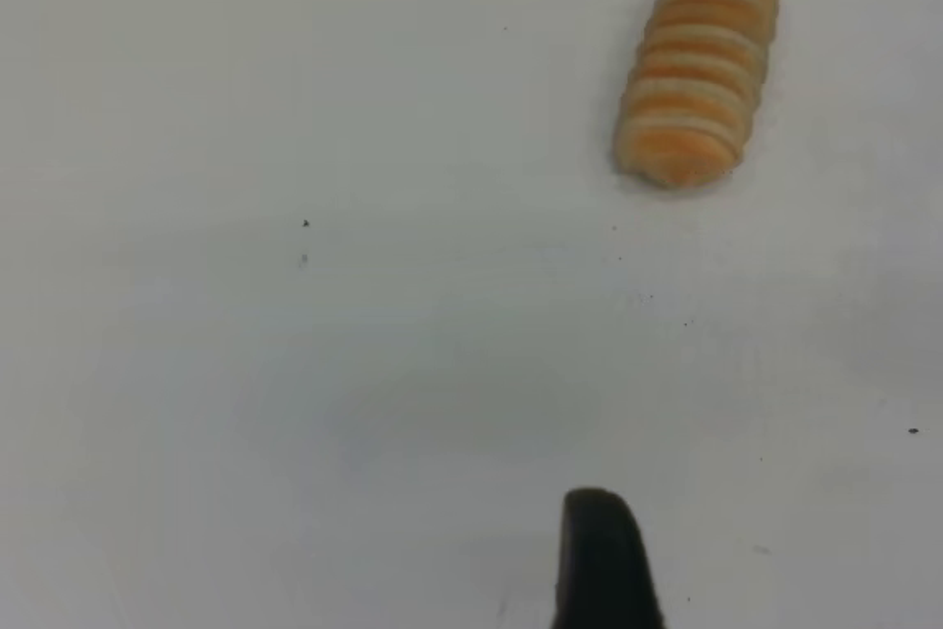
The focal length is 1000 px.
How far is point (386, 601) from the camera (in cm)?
42.5
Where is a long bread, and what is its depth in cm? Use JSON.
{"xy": [697, 64], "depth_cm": 49.9}
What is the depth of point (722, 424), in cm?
45.4
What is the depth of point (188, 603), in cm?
43.0
